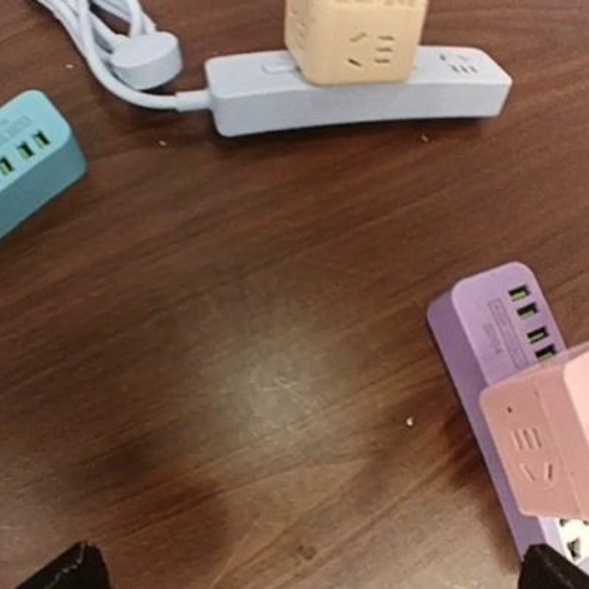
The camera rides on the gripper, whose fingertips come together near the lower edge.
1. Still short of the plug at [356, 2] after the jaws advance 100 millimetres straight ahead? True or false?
true
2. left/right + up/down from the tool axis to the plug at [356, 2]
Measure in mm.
Shift 19 millimetres right and 136 millimetres up.
